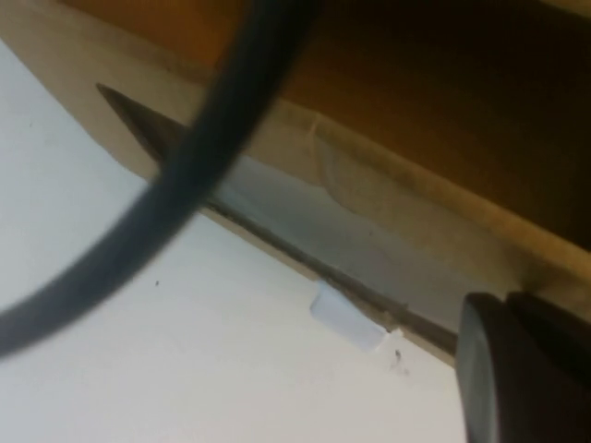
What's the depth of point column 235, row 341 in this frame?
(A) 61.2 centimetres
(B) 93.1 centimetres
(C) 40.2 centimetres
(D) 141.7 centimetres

C

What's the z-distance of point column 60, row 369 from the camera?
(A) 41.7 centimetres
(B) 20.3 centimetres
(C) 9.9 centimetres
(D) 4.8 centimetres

A

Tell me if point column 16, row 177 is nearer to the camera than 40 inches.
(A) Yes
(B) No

A

